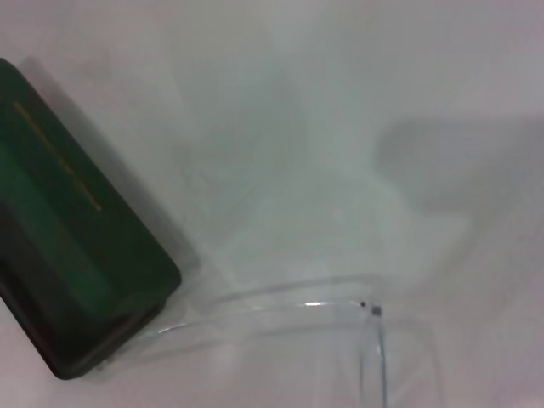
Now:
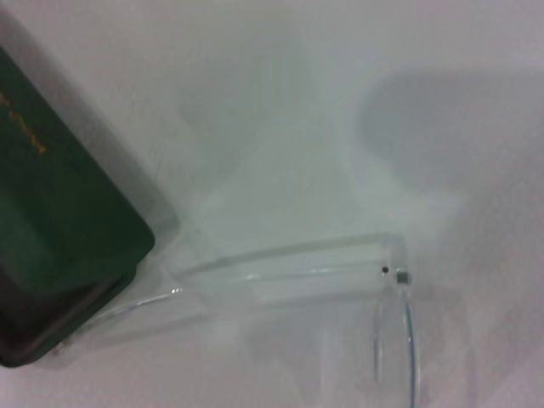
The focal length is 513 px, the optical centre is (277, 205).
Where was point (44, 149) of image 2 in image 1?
[100, 207]
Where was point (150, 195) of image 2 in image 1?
[177, 241]
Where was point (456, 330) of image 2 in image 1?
[424, 354]
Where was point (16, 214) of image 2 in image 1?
[84, 259]
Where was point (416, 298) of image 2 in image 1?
[391, 328]
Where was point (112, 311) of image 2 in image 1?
[145, 335]
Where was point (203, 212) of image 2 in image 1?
[219, 254]
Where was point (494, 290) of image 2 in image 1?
[456, 321]
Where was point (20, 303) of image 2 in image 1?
[73, 328]
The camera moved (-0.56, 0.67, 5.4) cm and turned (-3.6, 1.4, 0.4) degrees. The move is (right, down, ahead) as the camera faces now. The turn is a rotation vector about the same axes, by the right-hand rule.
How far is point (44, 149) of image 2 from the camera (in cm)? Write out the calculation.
Same point in image 1: (100, 207)
Lens distortion: small
Without the rotation = (100, 207) rotated by (3.6, -1.4, -0.4) degrees = (85, 176)
Shift in x = 85 − 44 = 41 px
Pixels from centre = 85 − 277 = -192 px
Depth = (focal length × move right − pixels from centre × move ahead) / shift = (513 × (-0.56) − (-192) × 5.4) / 41 = (-287.28 − (-1036.8)) / 41 = 749.52 / 41 = 18.3 cm
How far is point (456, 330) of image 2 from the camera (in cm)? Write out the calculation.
Same point in image 1: (424, 354)
Lens distortion: small
Without the rotation = (424, 354) rotated by (3.6, -1.4, -0.4) degrees = (409, 318)
Shift in x = 409 − 456 = -47 px
Pixels from centre = 409 − 277 = 132 px
Depth = (focal length × move right − pixels from centre × move ahead) / shift = (513 × (-0.56) − 132 × 5.4) / (-47) = (-287.28 − 712.8) / (-47) = -1000.08 / (-47) = 21.3 cm
